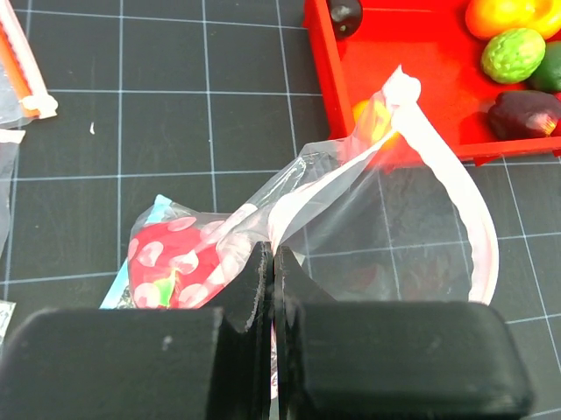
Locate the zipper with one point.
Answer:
(480,237)

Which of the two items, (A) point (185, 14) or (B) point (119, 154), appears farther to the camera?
(A) point (185, 14)

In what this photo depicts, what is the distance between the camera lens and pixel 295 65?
0.470 meters

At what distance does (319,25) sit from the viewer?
411 millimetres

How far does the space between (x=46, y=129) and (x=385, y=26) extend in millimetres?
478

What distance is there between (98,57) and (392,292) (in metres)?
0.461

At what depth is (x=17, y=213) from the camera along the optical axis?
353mm

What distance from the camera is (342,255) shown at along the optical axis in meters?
0.421

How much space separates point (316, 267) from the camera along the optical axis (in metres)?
0.410

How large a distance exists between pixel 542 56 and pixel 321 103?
1.070 feet

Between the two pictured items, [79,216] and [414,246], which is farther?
[414,246]

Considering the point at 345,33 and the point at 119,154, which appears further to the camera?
the point at 345,33

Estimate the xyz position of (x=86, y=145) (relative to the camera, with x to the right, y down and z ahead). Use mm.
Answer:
(-220, -75, 385)

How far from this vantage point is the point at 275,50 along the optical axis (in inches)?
18.48

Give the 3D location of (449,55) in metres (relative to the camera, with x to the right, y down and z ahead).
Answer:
(0.259, -0.242, 0.526)

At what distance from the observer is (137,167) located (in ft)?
1.283

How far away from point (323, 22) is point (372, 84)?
0.400 ft

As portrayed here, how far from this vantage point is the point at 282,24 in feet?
1.584
